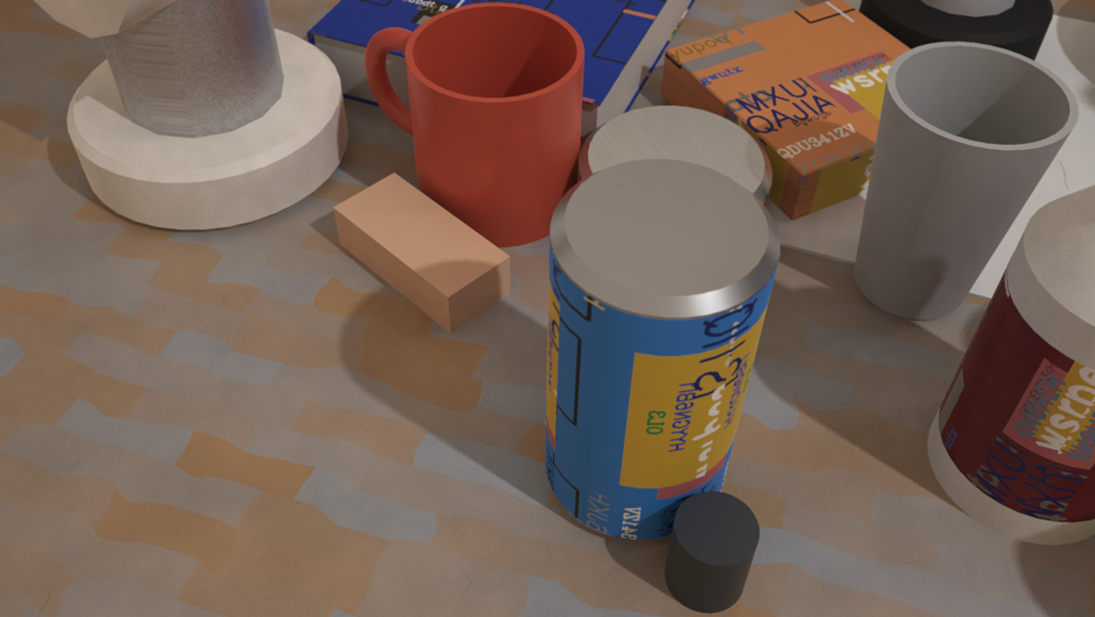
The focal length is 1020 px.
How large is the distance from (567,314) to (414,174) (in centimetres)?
22.3

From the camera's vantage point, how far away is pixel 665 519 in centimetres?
34.6

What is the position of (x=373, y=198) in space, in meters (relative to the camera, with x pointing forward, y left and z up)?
(0.449, 0.076, 0.048)

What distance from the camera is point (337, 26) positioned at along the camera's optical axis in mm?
518

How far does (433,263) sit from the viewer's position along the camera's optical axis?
422 millimetres

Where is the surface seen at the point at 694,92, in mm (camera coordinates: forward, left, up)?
(507, -73, 107)

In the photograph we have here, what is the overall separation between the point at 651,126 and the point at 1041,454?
21.6 centimetres

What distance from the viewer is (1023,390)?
12.67 inches

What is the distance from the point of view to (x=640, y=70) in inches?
21.18

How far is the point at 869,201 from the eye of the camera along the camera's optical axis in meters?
0.414

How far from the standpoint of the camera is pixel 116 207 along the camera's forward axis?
46.4 centimetres

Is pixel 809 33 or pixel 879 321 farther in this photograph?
pixel 809 33

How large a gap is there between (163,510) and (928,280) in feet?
1.000

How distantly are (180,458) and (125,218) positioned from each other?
144mm

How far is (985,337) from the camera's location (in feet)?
1.106

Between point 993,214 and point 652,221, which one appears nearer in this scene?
point 652,221

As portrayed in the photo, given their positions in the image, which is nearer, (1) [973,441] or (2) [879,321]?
(1) [973,441]
